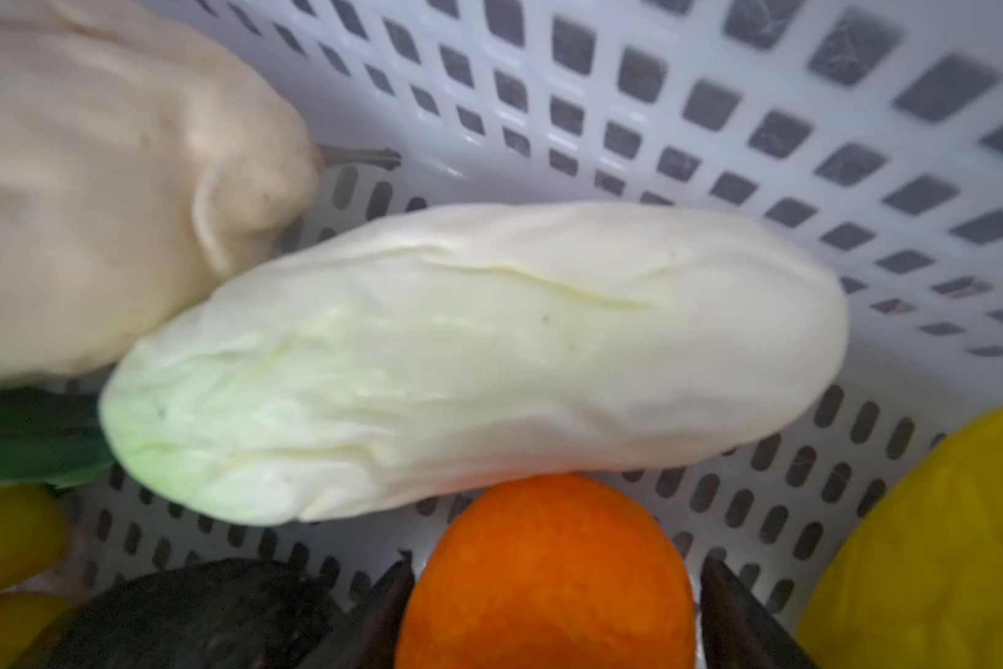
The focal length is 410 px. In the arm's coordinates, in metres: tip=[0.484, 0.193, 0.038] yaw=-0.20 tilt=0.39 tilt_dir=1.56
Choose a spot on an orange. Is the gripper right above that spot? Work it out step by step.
Orange: pixel (547, 634)
Going straight down, the gripper lands at: (551, 585)
Gap right in the picture ≈ 0.002 m
Gap up in the picture ≈ 0.012 m (as if seen from straight overhead; perspective puts the point's pixel below the landing spot)
Picture right, in the arm's axes = (cos(yaw), sin(yaw)) = (cos(-0.20), sin(-0.20)) = (0.980, -0.199)
Picture up, in the arm's axes = (-sin(yaw), cos(yaw)) = (0.199, 0.980)
Move = gap right × picture right + gap up × picture up = 0.002 × (0.980, -0.199) + 0.012 × (0.199, 0.980) = (0.004, 0.011) m
Goal = tip + move = (0.484, 0.193) + (0.004, 0.011) = (0.488, 0.204) m
Distance to move = √(0.004² + 0.011²) = 0.012 m
Lined up (within 0.02 m)? 0.012 < 0.02, so yes
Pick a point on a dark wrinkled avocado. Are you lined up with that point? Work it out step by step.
Dark wrinkled avocado: pixel (175, 650)
Going straight down, the gripper lands at: (551, 585)
Gap right in the picture ≈ -0.064 m
Gap up in the picture ≈ 0.002 m
Picture right, in the arm's axes = (cos(yaw), sin(yaw)) = (cos(-0.20), sin(-0.20)) = (0.980, -0.199)
Picture up, in the arm's axes = (-sin(yaw), cos(yaw)) = (0.199, 0.980)
Move = gap right × picture right + gap up × picture up = -0.064 × (0.980, -0.199) + 0.002 × (0.199, 0.980) = (-0.062, 0.015) m
Goal = tip + move = (0.484, 0.193) + (-0.062, 0.015) = (0.422, 0.208) m
Distance to move = √((-0.062)² + 0.015²) = 0.064 m
Lined up (within 0.02 m)? 0.064 ≥ 0.02, so no
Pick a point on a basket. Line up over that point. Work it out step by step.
Basket: pixel (916, 130)
Going straight down, the gripper lands at: (551, 585)
Gap right in the picture ≈ 0.045 m
Gap up in the picture ≈ 0.078 m
Picture right, in the arm's axes = (cos(yaw), sin(yaw)) = (cos(-0.20), sin(-0.20)) = (0.980, -0.199)
Picture up, in the arm's axes = (-sin(yaw), cos(yaw)) = (0.199, 0.980)
Move = gap right × picture right + gap up × picture up = 0.045 × (0.980, -0.199) + 0.078 × (0.199, 0.980) = (0.060, 0.067) m
Goal = tip + move = (0.484, 0.193) + (0.060, 0.067) = (0.544, 0.260) m
Distance to move = √(0.060² + 0.067²) = 0.090 m
Lined up before moving (within 0.02 m)? 0.090 ≥ 0.02, so no
